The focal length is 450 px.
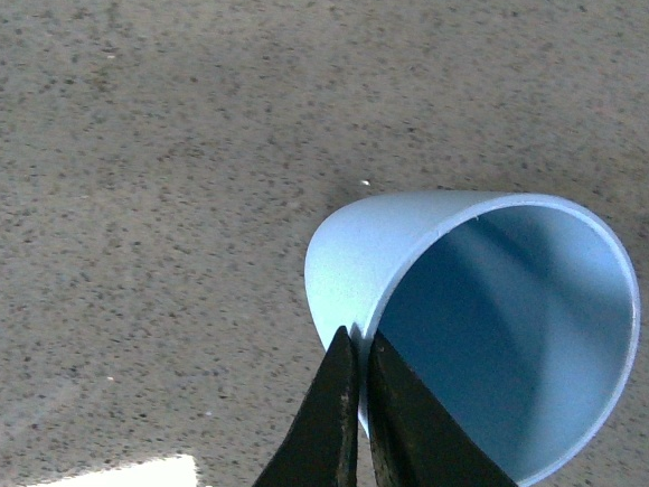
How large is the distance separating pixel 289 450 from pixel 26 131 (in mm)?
202

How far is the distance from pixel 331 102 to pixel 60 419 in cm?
19.9

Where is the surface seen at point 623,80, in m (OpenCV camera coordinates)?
(0.162, -0.088, 0.245)

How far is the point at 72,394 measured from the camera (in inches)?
8.05

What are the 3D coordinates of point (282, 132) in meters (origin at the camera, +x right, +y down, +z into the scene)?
(-0.020, -0.053, 0.215)

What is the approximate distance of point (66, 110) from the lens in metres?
0.199

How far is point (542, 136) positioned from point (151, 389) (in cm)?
23.6

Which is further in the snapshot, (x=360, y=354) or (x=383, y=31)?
(x=383, y=31)

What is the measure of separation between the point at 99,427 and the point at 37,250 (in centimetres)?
8.8

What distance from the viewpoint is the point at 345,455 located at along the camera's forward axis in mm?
64

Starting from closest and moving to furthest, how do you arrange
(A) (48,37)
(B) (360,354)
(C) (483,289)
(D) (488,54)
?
(B) (360,354), (C) (483,289), (A) (48,37), (D) (488,54)

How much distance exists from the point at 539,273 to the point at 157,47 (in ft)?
0.613

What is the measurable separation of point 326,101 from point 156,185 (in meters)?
0.091

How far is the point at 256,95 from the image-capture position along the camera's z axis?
0.213 m

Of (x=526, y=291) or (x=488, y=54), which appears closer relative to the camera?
(x=526, y=291)

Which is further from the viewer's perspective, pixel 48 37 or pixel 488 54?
pixel 488 54

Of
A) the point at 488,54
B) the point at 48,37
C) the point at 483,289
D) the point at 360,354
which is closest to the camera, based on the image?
the point at 360,354

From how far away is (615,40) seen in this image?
243mm

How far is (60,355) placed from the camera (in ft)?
0.666

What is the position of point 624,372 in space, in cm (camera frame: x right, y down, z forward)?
(7.3, 3.1, 10.9)

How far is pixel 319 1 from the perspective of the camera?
21.6 centimetres

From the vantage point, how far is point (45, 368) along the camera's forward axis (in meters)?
0.202

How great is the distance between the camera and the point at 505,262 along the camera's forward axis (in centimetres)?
14.9
